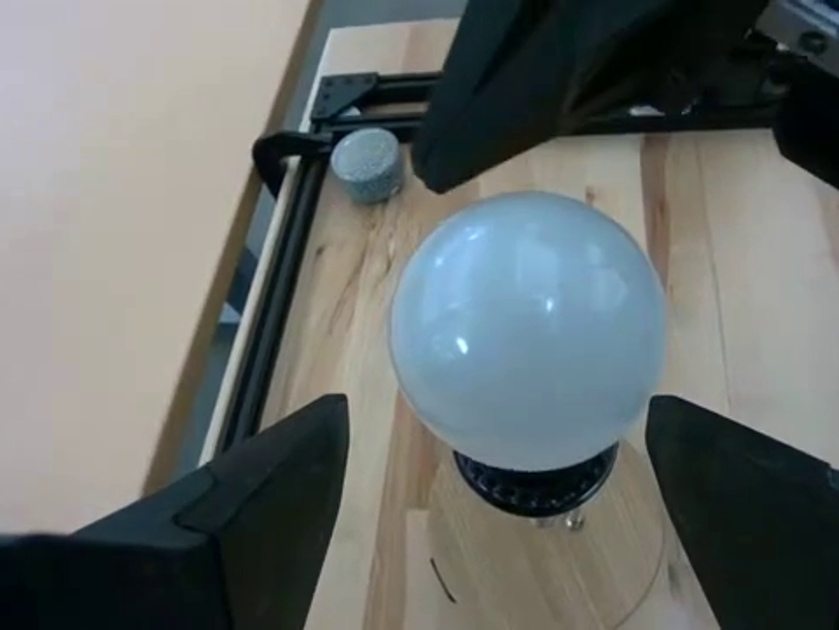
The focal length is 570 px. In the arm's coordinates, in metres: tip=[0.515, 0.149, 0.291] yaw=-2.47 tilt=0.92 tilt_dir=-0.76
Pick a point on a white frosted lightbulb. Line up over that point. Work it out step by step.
White frosted lightbulb: at (530, 333)
Spot straight below the gripper: (501, 419)
Error right in the picture: about 0.007 m
Error up in the picture: about 0.012 m
Picture right, in the arm's axes = (cos(yaw), sin(yaw)) = (cos(-2.47), sin(-2.47)) = (-0.783, -0.622)
Picture up, in the arm's axes = (-sin(yaw), cos(yaw)) = (0.622, -0.783)
Move = error right * picture right + error up * picture up = 0.007 * (-0.783, -0.622) + 0.012 * (0.622, -0.783) = (0.002, -0.014) m
New position = tip + move = (0.515, 0.149) + (0.002, -0.014) = (0.517, 0.135) m
Length of the move = sqrt(0.002^2 + (-0.014)^2) = 0.014 m
Lined up before the move (within 0.02 m)? 0.014 < 0.02, so yes
